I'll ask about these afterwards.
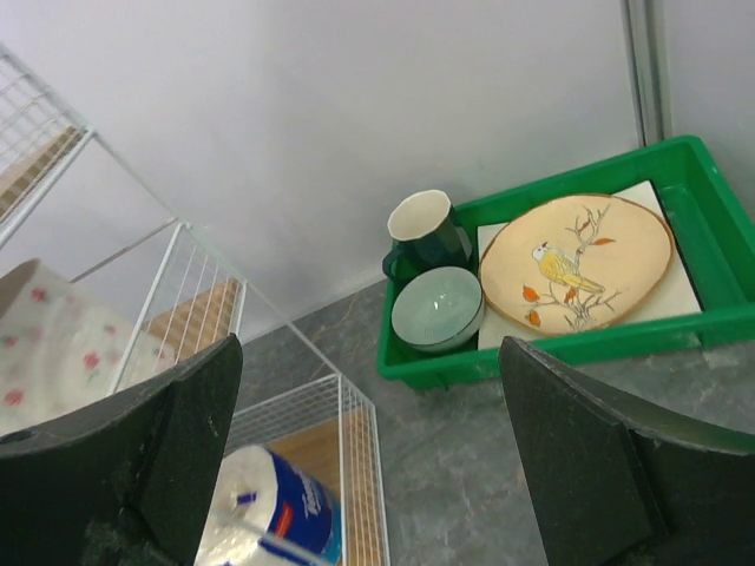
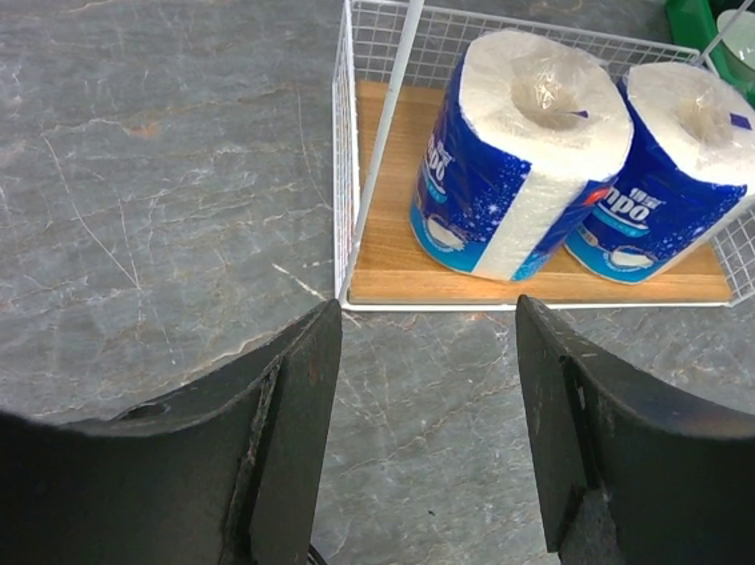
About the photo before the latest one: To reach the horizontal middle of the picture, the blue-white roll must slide right.
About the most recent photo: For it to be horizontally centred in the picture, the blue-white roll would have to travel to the left.
